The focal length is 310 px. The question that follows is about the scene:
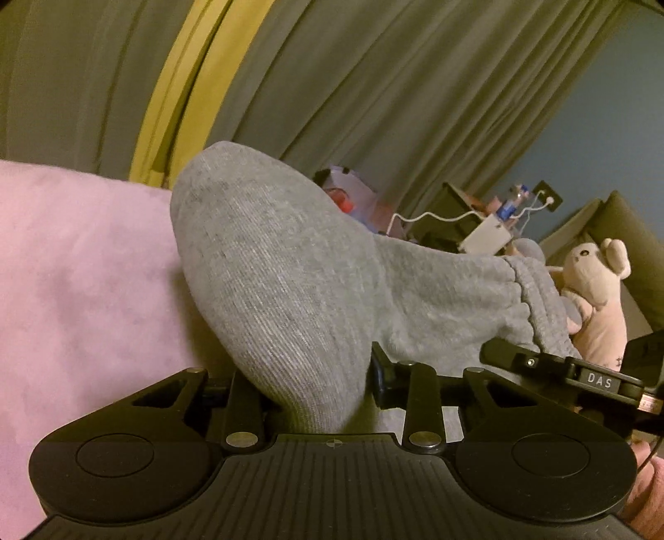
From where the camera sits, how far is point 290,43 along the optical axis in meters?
0.770

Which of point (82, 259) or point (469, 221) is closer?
point (82, 259)

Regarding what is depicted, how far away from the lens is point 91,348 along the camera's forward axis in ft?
0.561

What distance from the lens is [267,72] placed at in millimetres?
825

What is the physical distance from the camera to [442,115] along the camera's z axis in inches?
45.58

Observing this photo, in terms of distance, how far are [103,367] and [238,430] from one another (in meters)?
0.183

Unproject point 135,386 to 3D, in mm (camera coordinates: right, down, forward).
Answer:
(-144, 81, 178)

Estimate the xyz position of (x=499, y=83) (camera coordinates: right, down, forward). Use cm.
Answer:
(73.7, -86.0, 105.6)

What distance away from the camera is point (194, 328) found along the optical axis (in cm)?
23.9

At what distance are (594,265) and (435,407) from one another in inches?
28.89

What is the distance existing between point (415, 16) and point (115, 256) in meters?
1.179

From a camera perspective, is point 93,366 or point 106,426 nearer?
point 106,426

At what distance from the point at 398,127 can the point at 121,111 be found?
1.042 metres

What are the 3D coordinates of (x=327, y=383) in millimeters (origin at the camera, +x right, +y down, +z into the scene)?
(-3, 33, 89)

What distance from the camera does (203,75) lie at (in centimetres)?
74.1

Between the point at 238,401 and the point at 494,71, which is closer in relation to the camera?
the point at 238,401

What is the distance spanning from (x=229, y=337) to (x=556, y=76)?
1852 millimetres

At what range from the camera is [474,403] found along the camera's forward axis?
0.076m

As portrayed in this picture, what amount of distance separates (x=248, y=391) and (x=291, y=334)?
0.021 metres

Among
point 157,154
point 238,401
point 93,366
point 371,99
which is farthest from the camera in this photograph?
point 371,99

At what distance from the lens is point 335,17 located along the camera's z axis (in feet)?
2.427

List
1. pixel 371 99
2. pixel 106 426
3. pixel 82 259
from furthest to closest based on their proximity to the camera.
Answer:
pixel 371 99 > pixel 82 259 > pixel 106 426

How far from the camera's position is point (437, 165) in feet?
4.368
